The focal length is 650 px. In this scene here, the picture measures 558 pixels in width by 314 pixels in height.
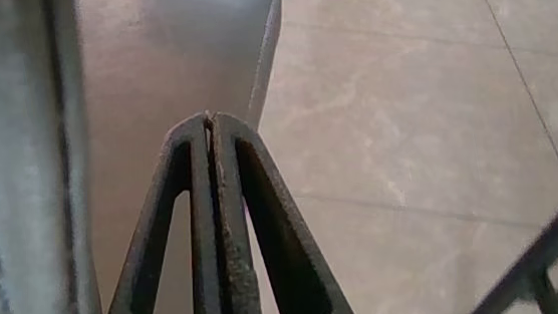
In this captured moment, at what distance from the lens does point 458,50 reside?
163.3cm

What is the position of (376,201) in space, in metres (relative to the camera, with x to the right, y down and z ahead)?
(0.162, 0.077, 1.174)

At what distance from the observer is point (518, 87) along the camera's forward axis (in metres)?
1.541

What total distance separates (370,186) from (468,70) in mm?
507

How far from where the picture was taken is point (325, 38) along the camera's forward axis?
5.209 feet

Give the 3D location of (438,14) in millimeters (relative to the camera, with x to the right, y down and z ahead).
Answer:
(393, -364, 1759)

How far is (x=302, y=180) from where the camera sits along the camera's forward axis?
1184mm

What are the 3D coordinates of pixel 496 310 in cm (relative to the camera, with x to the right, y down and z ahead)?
(27.4, 20.0, 90.4)

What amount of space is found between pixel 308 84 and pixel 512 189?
44.2 cm

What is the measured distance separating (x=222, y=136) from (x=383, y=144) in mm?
1200

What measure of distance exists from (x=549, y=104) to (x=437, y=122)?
0.926 ft

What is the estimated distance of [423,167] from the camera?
1271 millimetres

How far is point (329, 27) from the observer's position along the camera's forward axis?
1.634m

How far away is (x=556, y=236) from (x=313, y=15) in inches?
39.49

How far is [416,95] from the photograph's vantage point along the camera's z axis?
145.2cm

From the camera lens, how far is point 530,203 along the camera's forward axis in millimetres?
1238

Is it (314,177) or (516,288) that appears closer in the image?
(516,288)

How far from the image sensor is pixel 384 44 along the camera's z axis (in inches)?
63.06

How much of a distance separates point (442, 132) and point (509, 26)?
0.549 m
